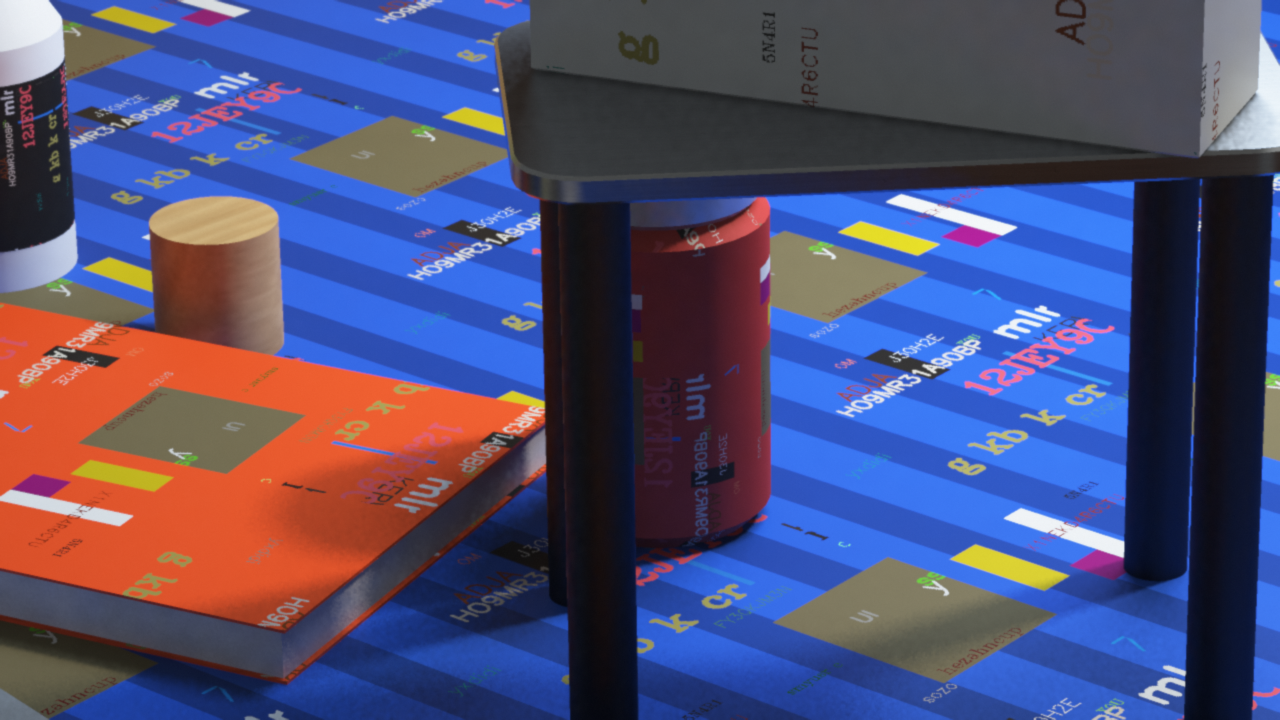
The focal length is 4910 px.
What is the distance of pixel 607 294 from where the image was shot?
1.309 m

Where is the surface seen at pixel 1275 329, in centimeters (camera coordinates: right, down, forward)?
(21.3, -1.0, 164.4)

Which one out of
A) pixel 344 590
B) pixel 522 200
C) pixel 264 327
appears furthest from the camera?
pixel 522 200

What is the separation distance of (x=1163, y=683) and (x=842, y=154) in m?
0.206

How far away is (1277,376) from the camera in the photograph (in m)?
1.608

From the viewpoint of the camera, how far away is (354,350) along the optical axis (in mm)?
1639

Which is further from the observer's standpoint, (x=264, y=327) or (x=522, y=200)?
(x=522, y=200)

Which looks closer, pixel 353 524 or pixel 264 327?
pixel 353 524

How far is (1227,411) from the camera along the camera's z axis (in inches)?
52.63

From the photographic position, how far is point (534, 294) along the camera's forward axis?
1681 millimetres

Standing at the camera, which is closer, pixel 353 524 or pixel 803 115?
pixel 803 115

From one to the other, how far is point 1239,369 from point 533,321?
0.384 m

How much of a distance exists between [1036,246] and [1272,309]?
0.314 feet

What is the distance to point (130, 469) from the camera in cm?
151.3

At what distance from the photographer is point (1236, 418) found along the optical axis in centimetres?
133.8

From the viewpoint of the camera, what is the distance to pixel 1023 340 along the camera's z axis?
1639 mm

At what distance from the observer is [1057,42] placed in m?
1.300

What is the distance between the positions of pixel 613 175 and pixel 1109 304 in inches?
16.11

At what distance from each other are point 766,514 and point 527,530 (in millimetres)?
74

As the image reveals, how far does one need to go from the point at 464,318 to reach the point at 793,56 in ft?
1.154

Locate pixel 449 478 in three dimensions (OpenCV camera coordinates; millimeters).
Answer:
(-58, 36, 1503)

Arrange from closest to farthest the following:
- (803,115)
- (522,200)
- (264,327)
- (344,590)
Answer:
(803,115) → (344,590) → (264,327) → (522,200)

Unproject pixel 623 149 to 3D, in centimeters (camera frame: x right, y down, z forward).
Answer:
(-0.4, -5.6, 131.0)
